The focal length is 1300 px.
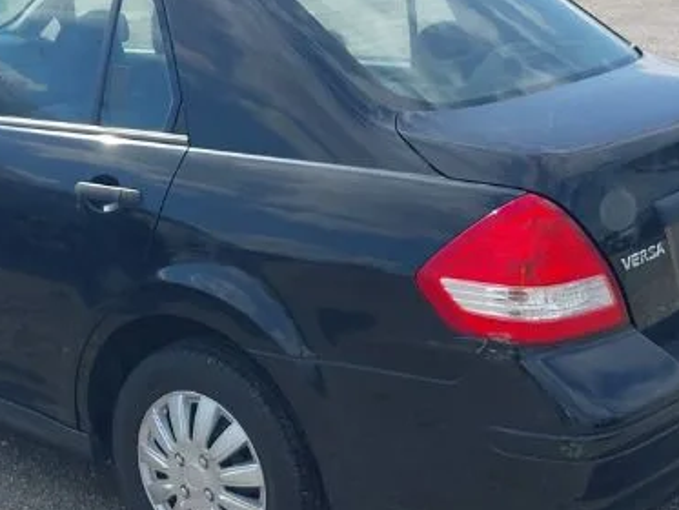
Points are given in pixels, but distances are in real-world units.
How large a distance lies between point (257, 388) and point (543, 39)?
4.85 feet

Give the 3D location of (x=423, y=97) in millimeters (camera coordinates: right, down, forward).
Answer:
(215, -409, 3394)

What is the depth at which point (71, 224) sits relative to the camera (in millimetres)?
3600

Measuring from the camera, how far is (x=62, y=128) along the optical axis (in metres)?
3.70

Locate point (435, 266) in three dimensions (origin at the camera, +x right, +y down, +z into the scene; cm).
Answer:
(22, 3, 300)

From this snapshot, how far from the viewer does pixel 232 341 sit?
336cm

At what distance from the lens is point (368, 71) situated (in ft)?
11.1

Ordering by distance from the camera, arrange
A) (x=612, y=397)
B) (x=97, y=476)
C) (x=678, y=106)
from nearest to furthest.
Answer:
(x=612, y=397)
(x=678, y=106)
(x=97, y=476)

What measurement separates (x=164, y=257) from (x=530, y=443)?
1.07m

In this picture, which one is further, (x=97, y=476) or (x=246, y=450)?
(x=97, y=476)

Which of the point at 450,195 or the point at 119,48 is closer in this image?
the point at 450,195

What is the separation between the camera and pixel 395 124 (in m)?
3.22

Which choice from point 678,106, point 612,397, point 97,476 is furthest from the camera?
point 97,476

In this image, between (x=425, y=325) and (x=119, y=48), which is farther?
(x=119, y=48)

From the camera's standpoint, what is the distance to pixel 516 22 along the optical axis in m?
4.05

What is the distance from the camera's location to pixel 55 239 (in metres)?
3.65

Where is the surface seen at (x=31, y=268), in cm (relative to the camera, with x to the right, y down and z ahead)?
(-90, 4, 373)

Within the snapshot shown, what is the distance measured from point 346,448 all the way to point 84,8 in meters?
1.54

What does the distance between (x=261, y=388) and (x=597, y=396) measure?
0.86m

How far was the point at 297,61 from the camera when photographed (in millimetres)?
3347

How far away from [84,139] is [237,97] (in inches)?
20.7

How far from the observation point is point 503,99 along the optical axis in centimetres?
352

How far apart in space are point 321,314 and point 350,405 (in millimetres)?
233
